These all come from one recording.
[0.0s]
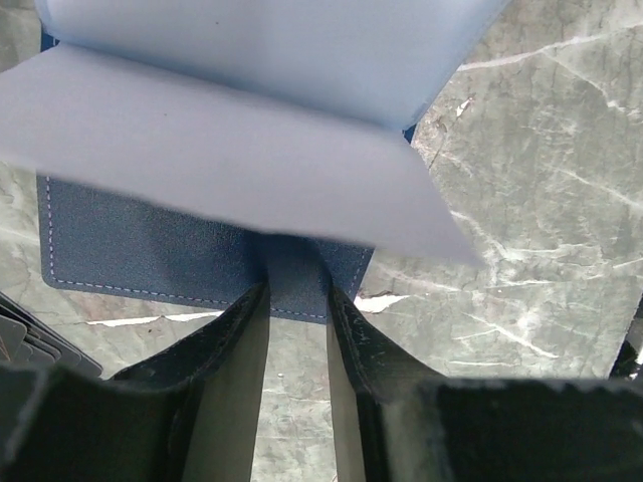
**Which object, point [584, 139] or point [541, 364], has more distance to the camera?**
Point [541, 364] sits farther back.

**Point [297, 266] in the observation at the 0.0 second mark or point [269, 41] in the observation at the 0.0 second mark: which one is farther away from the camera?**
It's point [297, 266] in the observation at the 0.0 second mark.

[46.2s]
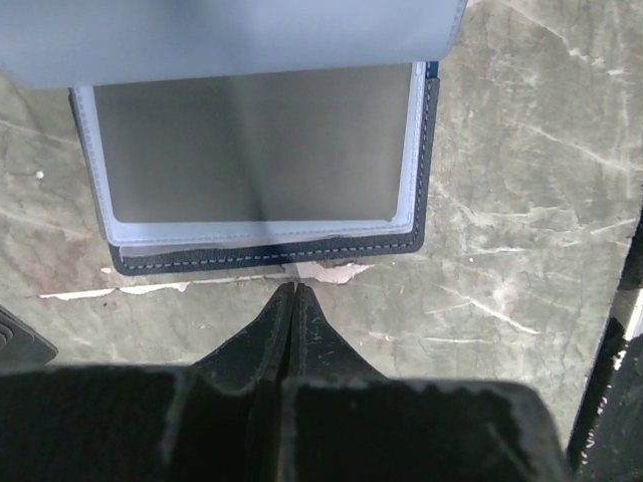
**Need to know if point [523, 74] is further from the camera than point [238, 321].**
No.

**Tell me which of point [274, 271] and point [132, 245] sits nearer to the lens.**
It's point [132, 245].

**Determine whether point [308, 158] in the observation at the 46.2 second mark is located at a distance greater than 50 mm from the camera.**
Yes.

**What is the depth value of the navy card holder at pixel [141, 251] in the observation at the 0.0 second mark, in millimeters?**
It's roughly 138 mm from the lens.

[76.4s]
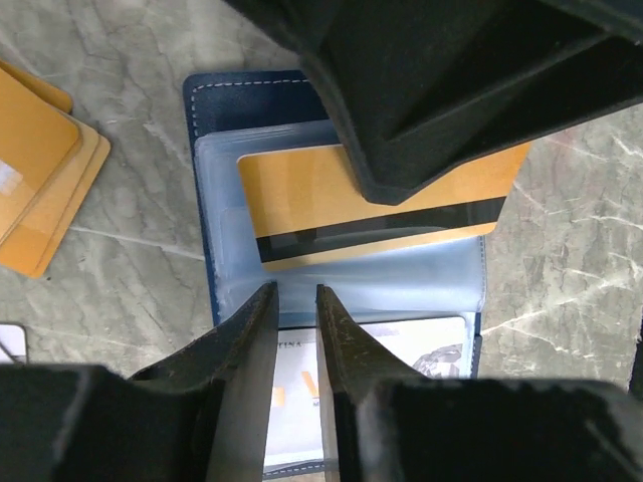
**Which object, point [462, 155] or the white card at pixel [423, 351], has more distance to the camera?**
the white card at pixel [423, 351]

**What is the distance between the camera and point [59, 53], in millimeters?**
I'd say 126 mm.

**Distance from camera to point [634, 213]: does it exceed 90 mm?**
Yes.

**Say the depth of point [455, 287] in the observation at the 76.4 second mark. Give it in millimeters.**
Roughly 159 mm from the viewpoint.

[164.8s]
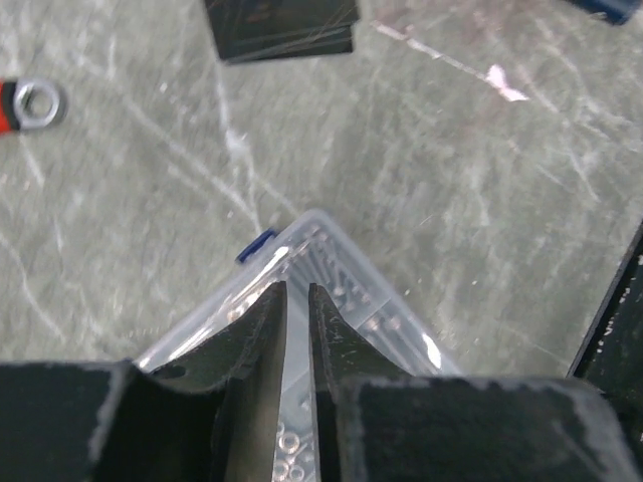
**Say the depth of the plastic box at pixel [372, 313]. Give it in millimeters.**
About 266 mm from the camera.

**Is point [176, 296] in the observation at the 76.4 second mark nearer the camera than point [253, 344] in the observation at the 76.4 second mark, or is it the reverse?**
Going with point [253, 344] in the observation at the 76.4 second mark.

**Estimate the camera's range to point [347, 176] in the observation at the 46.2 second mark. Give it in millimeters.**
Depth: 125 mm.

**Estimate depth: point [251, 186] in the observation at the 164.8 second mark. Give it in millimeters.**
It's roughly 284 mm from the lens.

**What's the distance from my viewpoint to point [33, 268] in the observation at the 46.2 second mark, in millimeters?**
I'd estimate 143 mm.

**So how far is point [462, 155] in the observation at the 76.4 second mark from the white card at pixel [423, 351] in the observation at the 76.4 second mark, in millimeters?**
87 mm

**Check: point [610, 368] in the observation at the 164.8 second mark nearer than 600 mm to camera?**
Yes.

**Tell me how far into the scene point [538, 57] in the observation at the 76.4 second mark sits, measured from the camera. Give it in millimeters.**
68 mm.

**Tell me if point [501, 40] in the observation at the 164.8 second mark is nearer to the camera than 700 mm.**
Yes.

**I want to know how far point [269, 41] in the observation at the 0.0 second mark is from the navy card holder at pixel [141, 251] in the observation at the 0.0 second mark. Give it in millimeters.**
It's about 75 mm.

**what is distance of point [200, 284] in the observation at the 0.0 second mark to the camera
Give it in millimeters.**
Its depth is about 147 mm.

